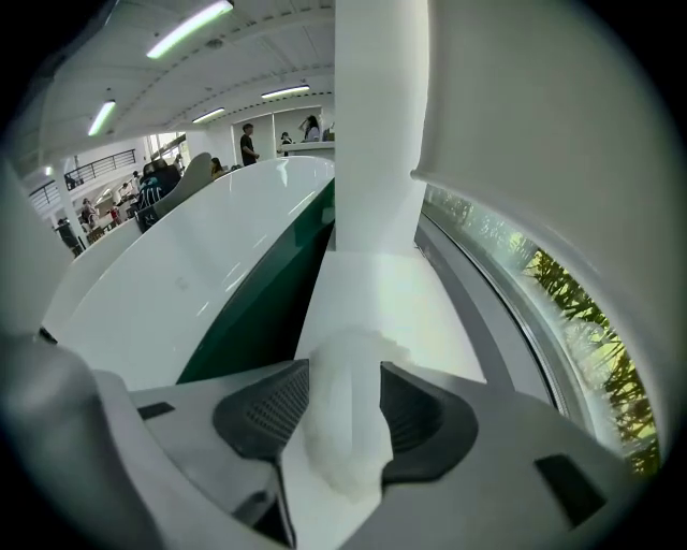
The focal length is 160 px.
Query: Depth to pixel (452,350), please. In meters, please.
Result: It's about 0.196 m away.
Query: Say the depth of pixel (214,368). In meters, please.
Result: The depth is 0.132 m.
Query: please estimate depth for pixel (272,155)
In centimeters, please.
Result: Estimated at 443.1 cm.
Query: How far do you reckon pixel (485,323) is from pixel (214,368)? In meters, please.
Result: Just about 0.341 m.
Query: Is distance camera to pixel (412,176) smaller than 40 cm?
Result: Yes.
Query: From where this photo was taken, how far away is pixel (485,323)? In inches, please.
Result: Somewhere near 7.0 in.
